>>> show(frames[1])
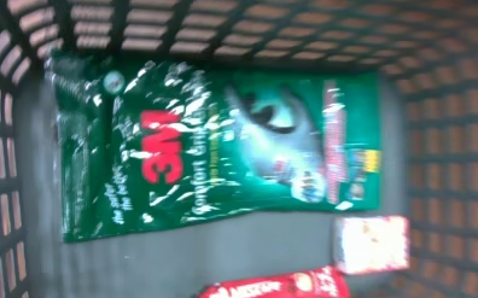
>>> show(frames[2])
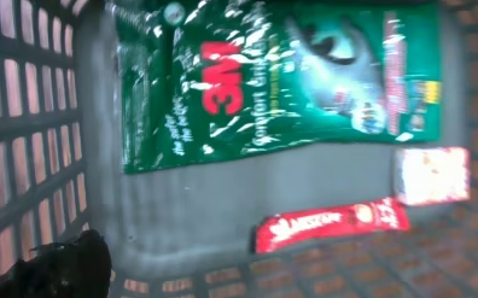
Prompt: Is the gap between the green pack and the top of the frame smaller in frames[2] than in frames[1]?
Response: yes

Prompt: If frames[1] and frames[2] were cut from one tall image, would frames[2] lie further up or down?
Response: down

